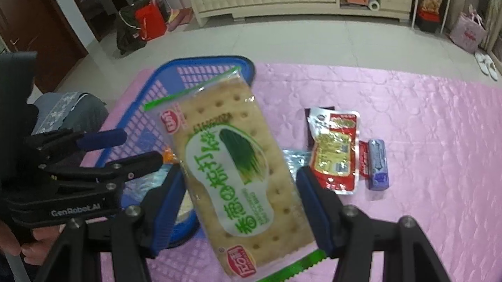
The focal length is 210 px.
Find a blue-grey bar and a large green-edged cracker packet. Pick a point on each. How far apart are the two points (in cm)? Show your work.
Blue-grey bar: pixel (378, 164), depth ≈ 25.0 cm
Large green-edged cracker packet: pixel (226, 127), depth ≈ 12.8 cm
Difference in the image plane ≈ 21.1 cm
Depth difference = 25.0 − 12.8 = 12.2 cm
Total distance = √(difference in the image plane² + depth difference²) = √(21.1² + 12.2²) = 24.4 cm
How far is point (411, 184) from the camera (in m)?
0.229
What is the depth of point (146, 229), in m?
0.068
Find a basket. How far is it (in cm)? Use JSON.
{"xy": [205, 61], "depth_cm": 31.5}
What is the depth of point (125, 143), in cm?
27.7
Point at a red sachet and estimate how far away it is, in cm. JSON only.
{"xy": [336, 155], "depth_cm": 27.8}
